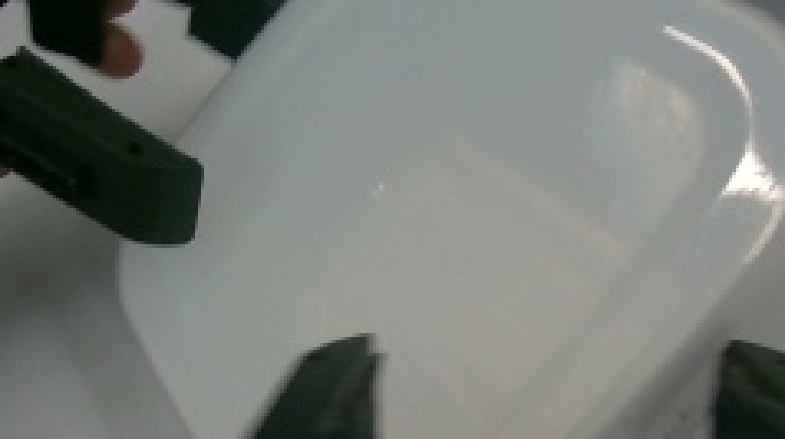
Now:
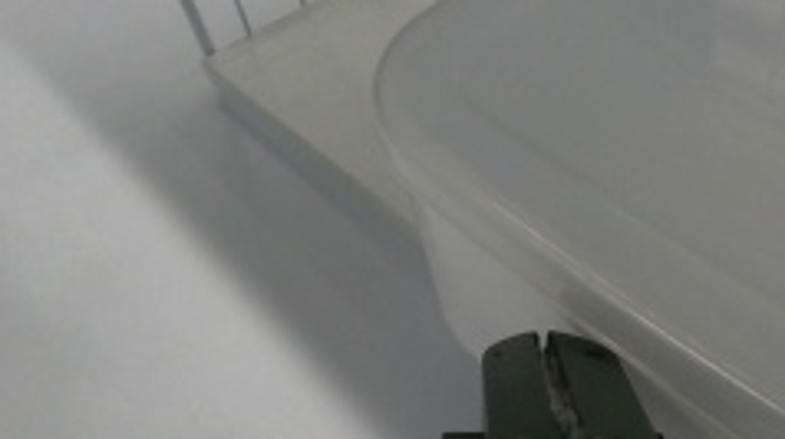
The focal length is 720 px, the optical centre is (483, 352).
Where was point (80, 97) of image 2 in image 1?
out of view
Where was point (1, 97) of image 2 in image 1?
out of view
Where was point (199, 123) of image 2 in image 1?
out of view
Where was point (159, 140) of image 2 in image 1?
out of view
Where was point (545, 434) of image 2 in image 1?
on the gripper
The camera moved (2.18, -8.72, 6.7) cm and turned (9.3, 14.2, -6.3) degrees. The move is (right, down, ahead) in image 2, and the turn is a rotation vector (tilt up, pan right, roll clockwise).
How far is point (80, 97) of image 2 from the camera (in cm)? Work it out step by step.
In image 1: out of view, so can't triangulate
Depth by eye ≈ 26.9 cm
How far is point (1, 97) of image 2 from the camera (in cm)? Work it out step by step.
In image 1: out of view, so can't triangulate
Depth by eye ≈ 27.4 cm
